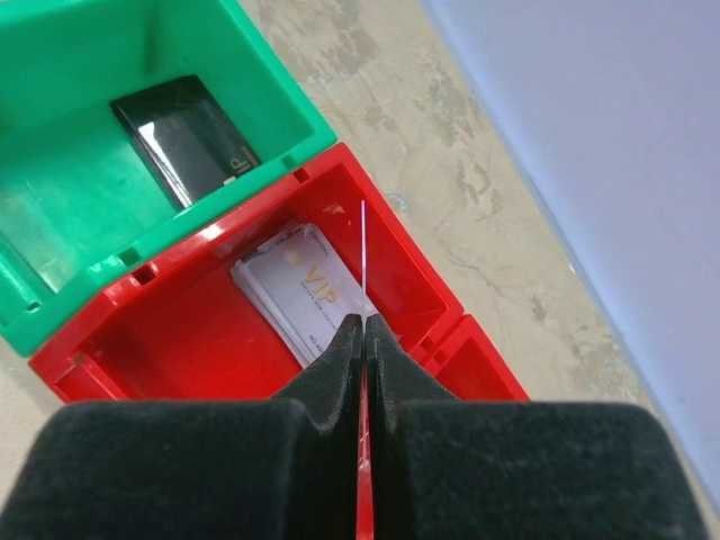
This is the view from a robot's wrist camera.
I'd like the distance from the camera to the surface at (333, 207). Answer in a sentence. The surface at (333, 207) sits 266 mm from the camera.
Hey, which is nearer the camera, the surface at (264, 348) or the surface at (682, 374)? Answer in a sentence. Comparing how far the surface at (264, 348) and the surface at (682, 374) are from the camera, the nearer is the surface at (264, 348).
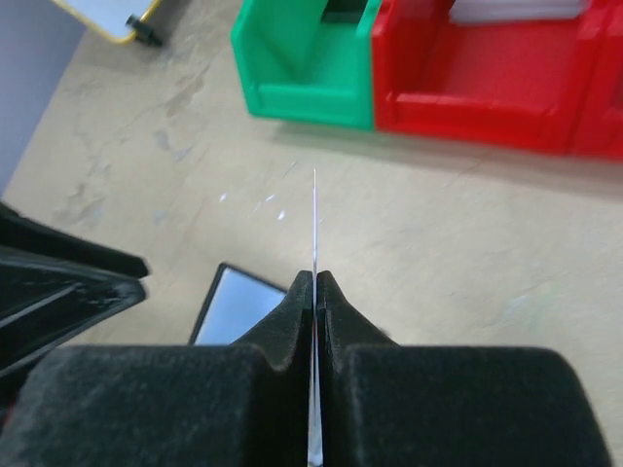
I'd like the distance from the camera to the surface at (414, 231). Answer in a sentence. The surface at (414, 231) sits 272 mm from the camera.
Hey, which is nearer the camera, the surface at (281, 157) or the surface at (537, 177)? Answer in a sentence. Comparing how far the surface at (281, 157) and the surface at (537, 177) are from the camera, the nearer is the surface at (537, 177).
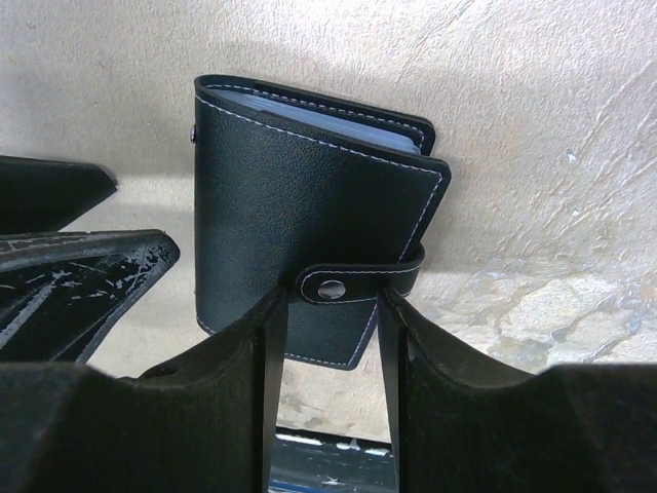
I'd like the distance from the camera to the surface at (418, 241). Answer in a sentence. The surface at (418, 241) sits 133 mm from the camera.
Hey, which is nearer the camera, the surface at (485, 308) or the surface at (174, 64)? Answer in a sentence. Comparing how far the surface at (485, 308) and the surface at (174, 64) are from the camera, the nearer is the surface at (174, 64).
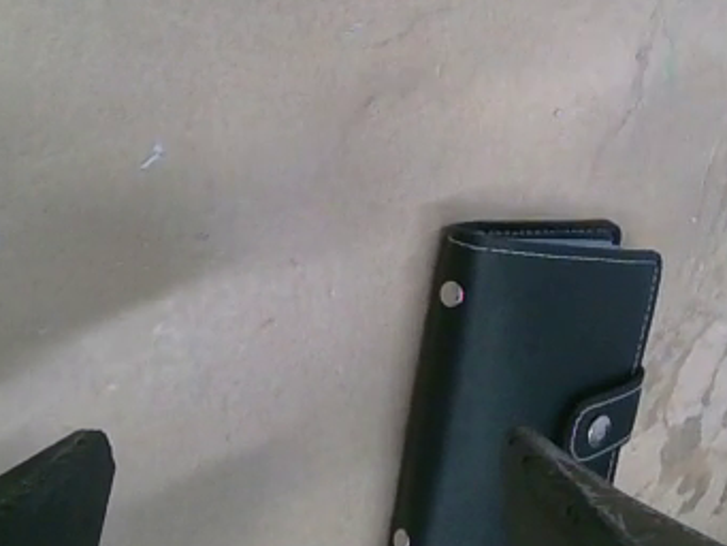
I'd like the distance from the camera to the surface at (233, 107). Answer in a sentence. The surface at (233, 107) sits 177 mm from the camera.
Hey, which is nearer the camera, the surface at (583, 75) or the surface at (679, 331)? Answer in a sentence. Comparing how far the surface at (583, 75) and the surface at (679, 331) are from the camera, the nearer is the surface at (583, 75).
